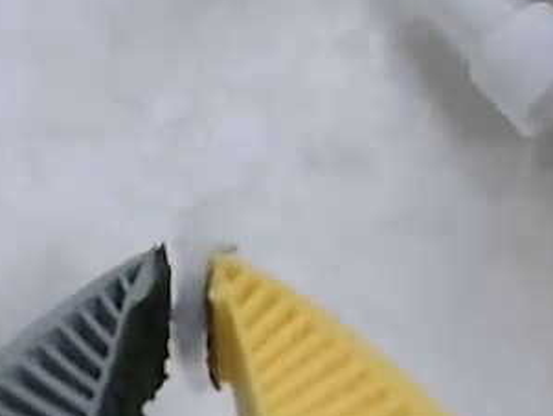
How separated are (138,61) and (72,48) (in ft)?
0.064

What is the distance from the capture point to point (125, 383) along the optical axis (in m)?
0.111

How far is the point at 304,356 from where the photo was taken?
0.114 meters

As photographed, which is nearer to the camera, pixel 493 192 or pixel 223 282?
pixel 223 282

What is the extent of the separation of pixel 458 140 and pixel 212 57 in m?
0.065

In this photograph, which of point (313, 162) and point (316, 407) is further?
point (313, 162)

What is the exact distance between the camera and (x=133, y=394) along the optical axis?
11.2cm

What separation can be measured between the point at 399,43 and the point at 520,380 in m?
0.083

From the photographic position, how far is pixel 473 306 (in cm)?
17.8

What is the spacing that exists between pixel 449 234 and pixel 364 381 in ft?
0.287

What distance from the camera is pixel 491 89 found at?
185 mm

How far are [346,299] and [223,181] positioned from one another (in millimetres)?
40

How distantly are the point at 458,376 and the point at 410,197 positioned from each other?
4.0cm

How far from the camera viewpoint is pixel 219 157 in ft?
0.657

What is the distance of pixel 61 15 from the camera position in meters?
0.221

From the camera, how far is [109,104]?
207 mm

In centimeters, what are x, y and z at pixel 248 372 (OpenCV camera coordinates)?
(-0.4, 2.1, 11.2)

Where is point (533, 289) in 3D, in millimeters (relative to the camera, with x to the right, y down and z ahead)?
(54, 17, 181)

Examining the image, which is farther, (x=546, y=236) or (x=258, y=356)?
(x=546, y=236)

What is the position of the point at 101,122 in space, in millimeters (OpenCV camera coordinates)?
(-44, -21, 206)

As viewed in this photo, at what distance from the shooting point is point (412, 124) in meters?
0.197
